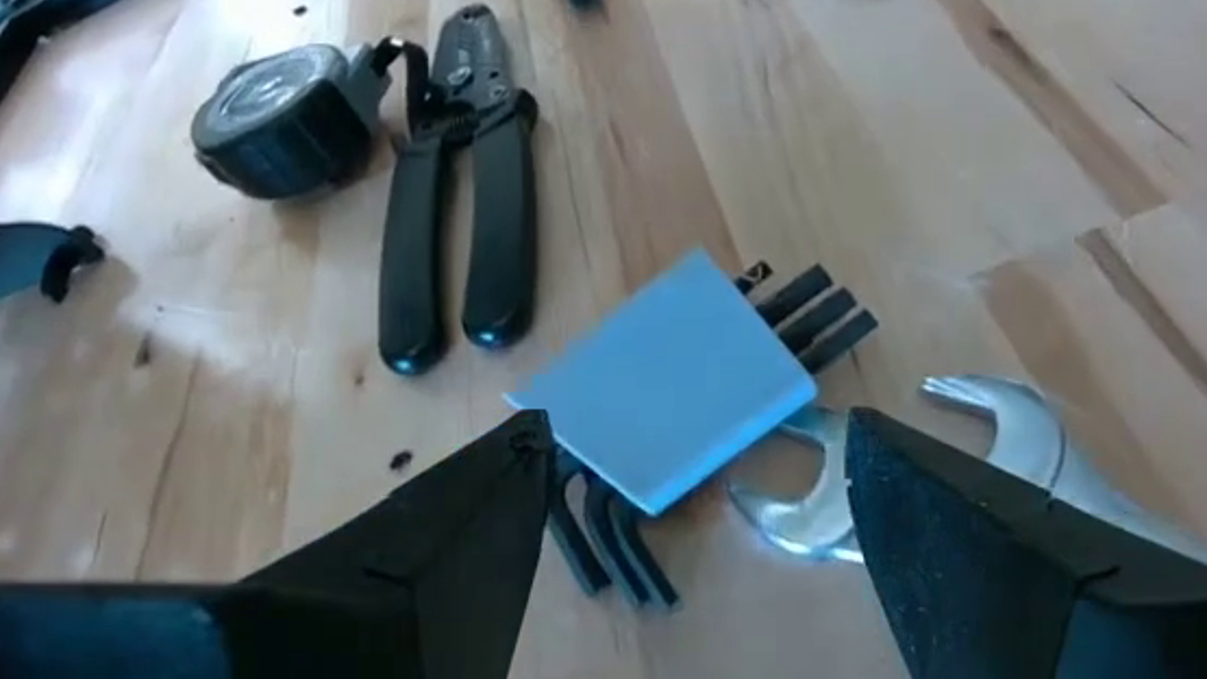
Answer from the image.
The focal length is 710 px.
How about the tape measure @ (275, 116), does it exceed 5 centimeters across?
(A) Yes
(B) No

A

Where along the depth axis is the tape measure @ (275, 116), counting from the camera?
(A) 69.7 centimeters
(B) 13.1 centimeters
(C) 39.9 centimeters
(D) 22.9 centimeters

D

